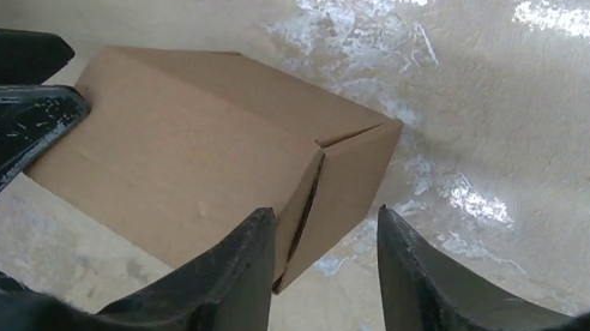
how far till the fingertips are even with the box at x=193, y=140 3.3 centimetres.
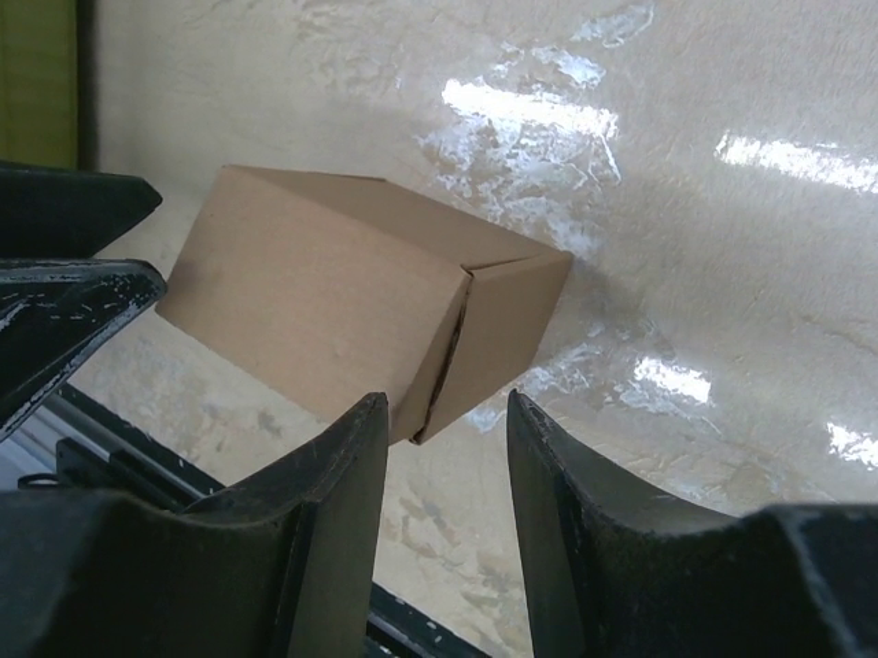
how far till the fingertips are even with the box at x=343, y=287 3.8 centimetres.
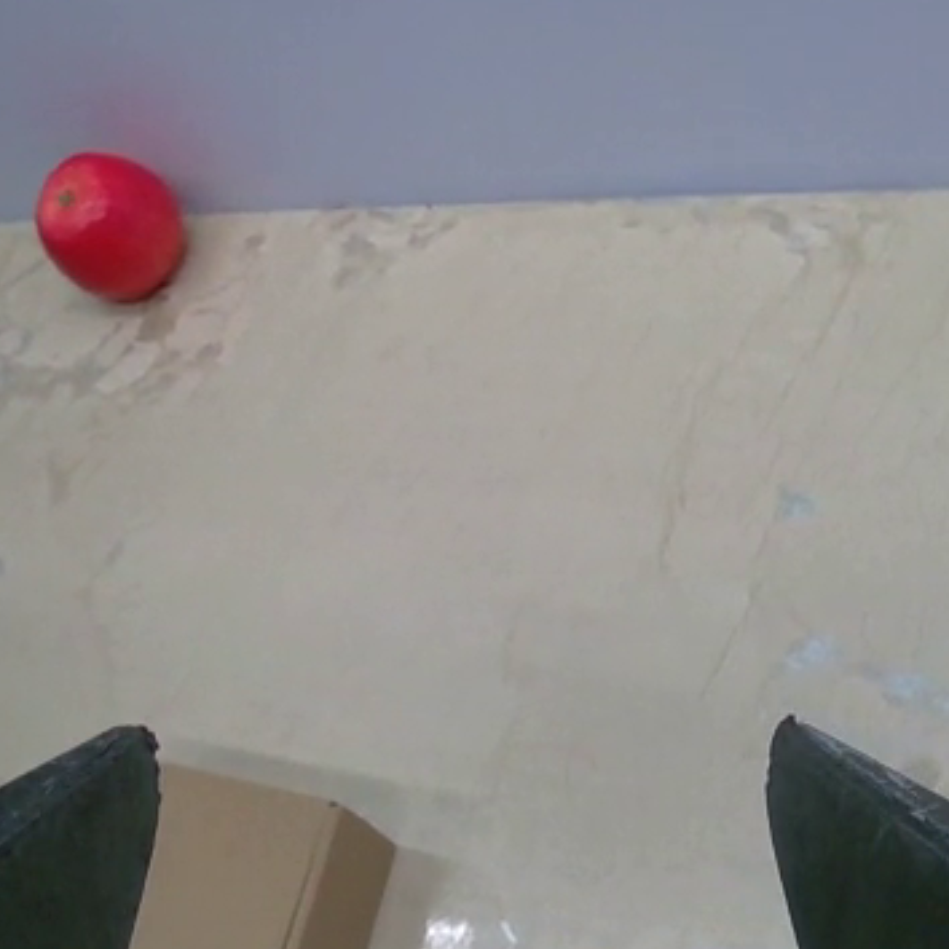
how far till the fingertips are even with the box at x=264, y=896 8.1 centimetres.
